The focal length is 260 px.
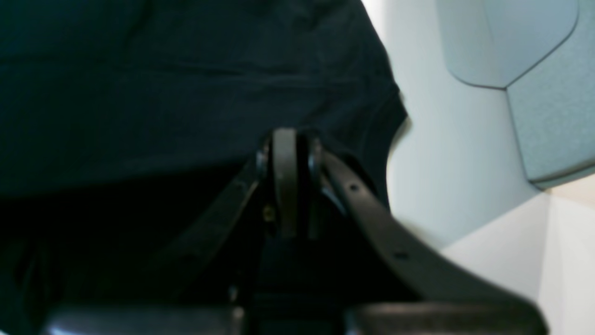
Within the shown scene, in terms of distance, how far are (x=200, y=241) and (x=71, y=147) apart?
20.2 centimetres

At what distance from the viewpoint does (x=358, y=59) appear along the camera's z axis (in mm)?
257

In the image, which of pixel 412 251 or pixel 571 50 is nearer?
pixel 412 251

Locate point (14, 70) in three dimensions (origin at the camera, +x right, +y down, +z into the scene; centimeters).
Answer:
(-23.8, -8.2, 20.9)

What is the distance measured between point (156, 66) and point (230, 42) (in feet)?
0.232

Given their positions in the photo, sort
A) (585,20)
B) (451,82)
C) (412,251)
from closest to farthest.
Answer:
1. (412,251)
2. (585,20)
3. (451,82)

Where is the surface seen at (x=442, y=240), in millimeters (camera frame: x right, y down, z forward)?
(115, 58, 202)

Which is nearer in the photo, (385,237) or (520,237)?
(385,237)

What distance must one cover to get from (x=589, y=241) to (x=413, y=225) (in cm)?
16.5

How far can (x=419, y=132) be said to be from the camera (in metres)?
0.235

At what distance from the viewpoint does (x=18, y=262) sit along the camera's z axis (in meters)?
0.151

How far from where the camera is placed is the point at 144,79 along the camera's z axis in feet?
0.722

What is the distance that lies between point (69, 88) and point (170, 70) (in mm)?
81

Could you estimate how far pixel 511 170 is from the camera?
233 millimetres

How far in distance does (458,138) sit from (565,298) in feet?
0.497

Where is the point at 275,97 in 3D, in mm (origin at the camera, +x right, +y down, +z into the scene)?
(-20, -63, 230)

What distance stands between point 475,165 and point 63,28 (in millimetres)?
395

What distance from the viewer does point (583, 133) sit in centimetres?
18.7

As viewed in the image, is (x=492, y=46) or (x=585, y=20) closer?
(x=585, y=20)

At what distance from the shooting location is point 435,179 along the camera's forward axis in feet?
0.724

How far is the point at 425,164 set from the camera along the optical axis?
225 mm

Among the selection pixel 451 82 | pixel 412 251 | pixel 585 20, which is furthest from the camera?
pixel 451 82

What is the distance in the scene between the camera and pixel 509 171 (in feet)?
0.763
